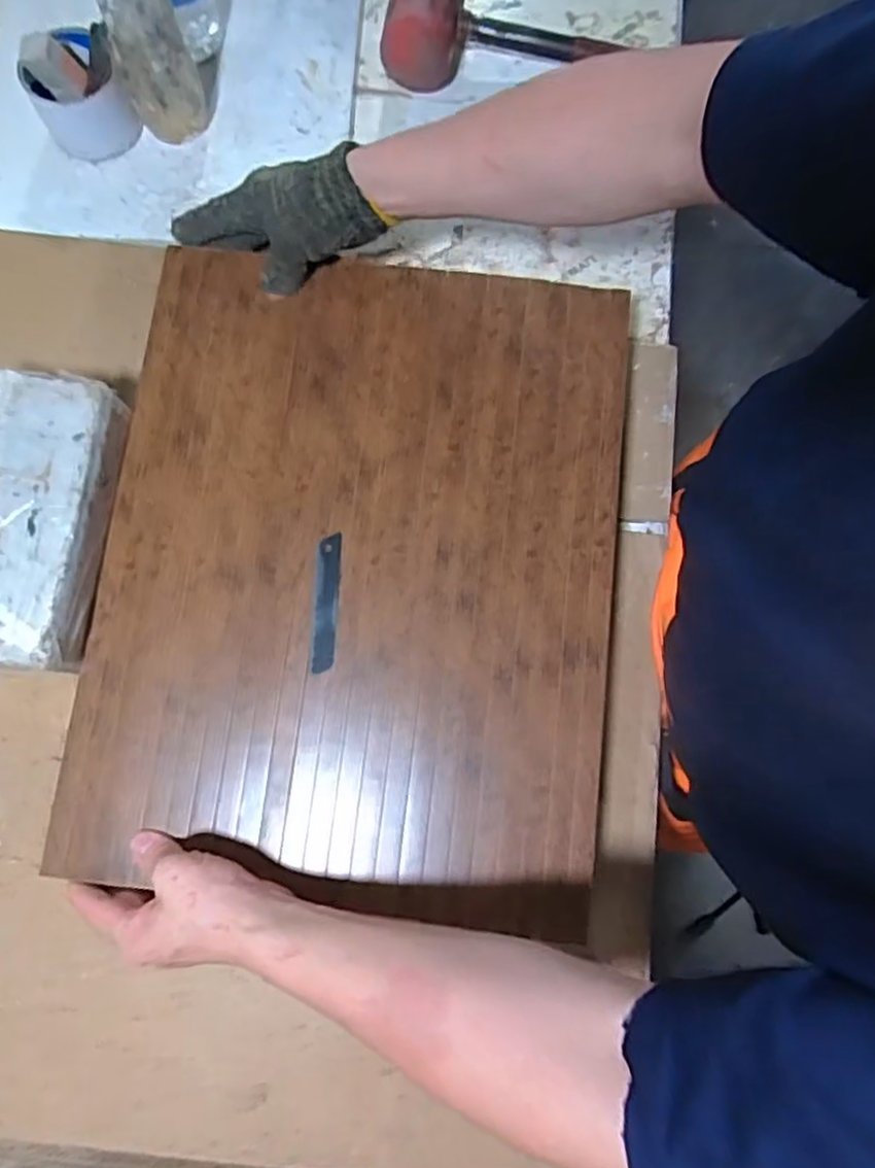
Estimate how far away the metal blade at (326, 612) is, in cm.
47.7
